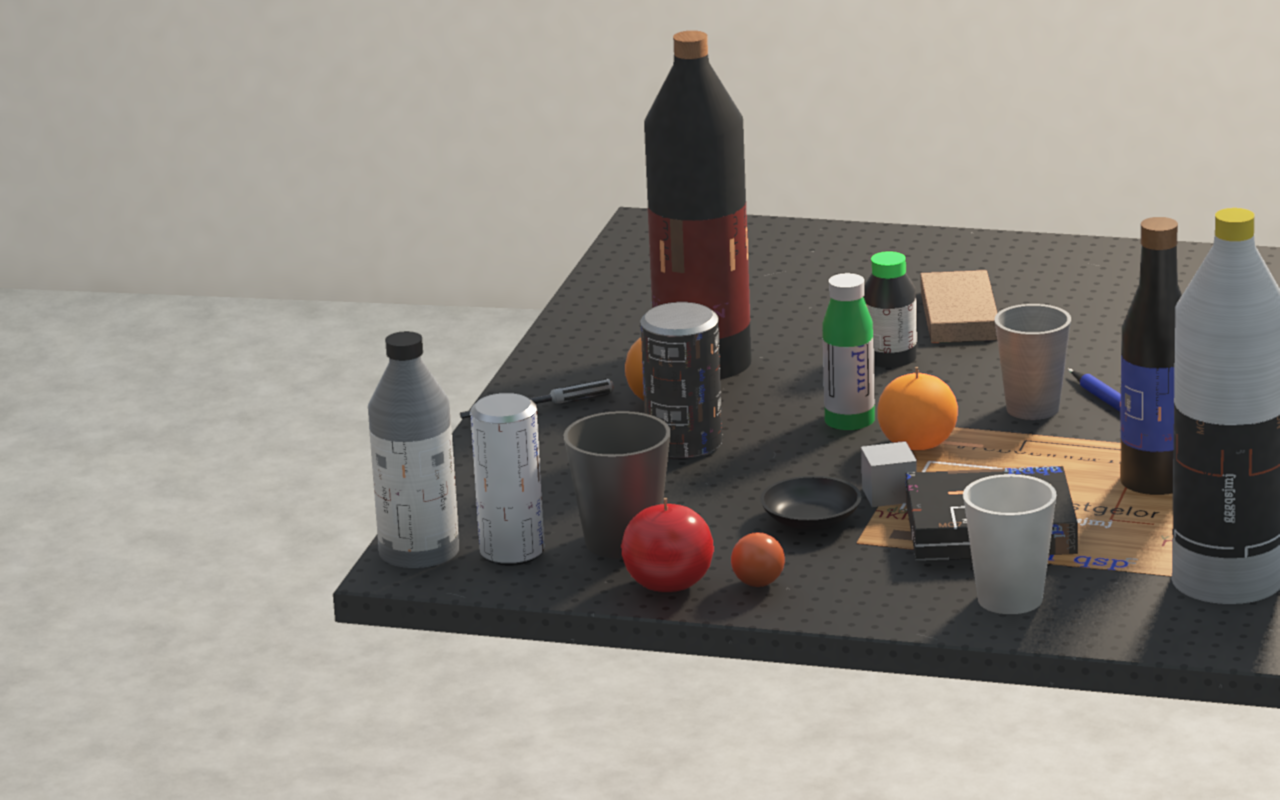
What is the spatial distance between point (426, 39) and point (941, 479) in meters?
2.689

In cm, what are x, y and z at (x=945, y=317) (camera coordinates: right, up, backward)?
(27.8, 7.5, -360.1)

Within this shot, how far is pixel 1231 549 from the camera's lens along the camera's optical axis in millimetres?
3088

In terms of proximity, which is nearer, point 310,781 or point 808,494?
point 808,494

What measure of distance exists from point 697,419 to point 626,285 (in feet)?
1.322

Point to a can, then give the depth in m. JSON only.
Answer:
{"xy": [683, 376], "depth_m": 3.358}

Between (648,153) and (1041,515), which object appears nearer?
(1041,515)

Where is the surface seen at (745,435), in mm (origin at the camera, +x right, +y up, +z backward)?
(92, -31, -3435)

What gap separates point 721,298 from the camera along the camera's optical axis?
11.531 ft

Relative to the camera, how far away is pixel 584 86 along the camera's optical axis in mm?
5810

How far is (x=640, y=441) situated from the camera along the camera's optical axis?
3253 millimetres

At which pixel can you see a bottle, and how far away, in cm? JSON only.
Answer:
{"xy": [1150, 364], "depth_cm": 324.4}

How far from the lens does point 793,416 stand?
3.467 metres

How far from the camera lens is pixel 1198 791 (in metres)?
4.583

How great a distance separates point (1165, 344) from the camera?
3235mm

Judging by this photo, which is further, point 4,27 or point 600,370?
point 4,27

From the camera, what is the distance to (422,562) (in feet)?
10.583

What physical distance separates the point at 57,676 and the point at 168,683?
14.6cm

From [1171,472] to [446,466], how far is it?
23.73 inches
